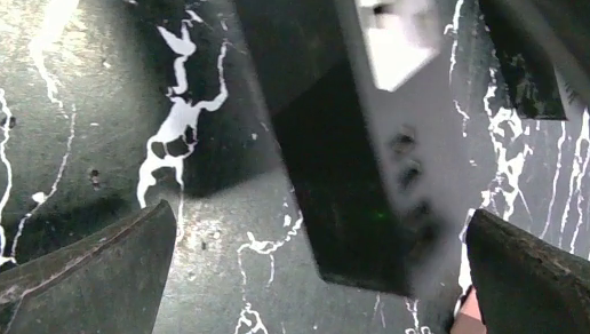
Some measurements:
point (39, 237) depth: 15.1 cm
point (368, 109) ↔ the strip at (351, 175) distance: 1.9 cm
point (295, 10) z distance from camera: 11.0 cm
the strip at (351, 175) z-depth: 12.3 cm
depth reading for point (475, 240): 13.8 cm
point (531, 313) depth: 10.0 cm
